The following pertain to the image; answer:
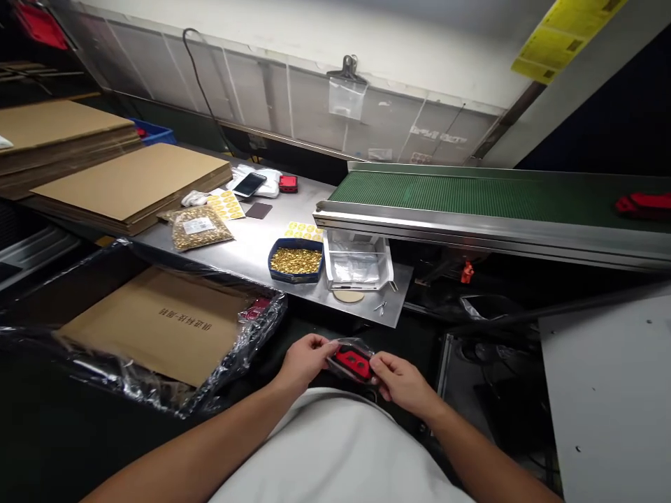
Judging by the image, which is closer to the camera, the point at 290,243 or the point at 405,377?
the point at 405,377

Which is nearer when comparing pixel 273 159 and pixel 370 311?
pixel 370 311

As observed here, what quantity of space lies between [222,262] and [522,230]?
0.853 metres

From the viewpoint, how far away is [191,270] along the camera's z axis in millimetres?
713

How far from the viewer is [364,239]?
32.12 inches

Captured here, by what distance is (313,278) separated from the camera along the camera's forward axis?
2.119 ft

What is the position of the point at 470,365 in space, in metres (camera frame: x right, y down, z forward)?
(0.701, 0.786, 1.077)

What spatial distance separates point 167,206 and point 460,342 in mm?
1567

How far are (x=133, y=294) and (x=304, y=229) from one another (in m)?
0.626

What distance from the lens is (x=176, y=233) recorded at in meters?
0.736

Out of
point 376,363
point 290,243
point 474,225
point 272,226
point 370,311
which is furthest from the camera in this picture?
point 272,226

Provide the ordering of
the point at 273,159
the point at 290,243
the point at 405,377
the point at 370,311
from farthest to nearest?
the point at 273,159
the point at 290,243
the point at 370,311
the point at 405,377

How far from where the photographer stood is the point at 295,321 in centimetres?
127.0

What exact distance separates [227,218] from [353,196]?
48.7 centimetres

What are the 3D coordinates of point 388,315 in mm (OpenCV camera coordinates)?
(160, 255, 640)

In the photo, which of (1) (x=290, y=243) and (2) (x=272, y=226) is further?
(2) (x=272, y=226)

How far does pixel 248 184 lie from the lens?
91.0 centimetres

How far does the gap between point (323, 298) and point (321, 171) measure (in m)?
0.973

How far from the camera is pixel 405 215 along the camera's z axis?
1.967 feet

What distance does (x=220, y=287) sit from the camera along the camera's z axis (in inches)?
29.11

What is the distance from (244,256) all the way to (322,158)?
895 mm

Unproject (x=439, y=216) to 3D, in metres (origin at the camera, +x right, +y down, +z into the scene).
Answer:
(0.284, -0.125, 0.572)

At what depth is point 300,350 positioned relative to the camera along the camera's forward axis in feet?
1.183
